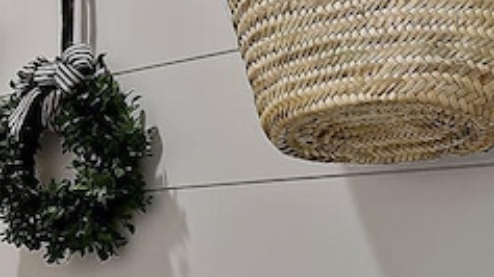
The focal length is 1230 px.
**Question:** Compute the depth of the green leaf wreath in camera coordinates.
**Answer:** 1.55m

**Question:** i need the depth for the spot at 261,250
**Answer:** 1.46m

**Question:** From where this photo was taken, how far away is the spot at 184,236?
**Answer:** 1.54m

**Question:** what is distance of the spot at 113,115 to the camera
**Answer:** 1.55m

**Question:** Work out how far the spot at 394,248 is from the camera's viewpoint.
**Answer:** 1.34m

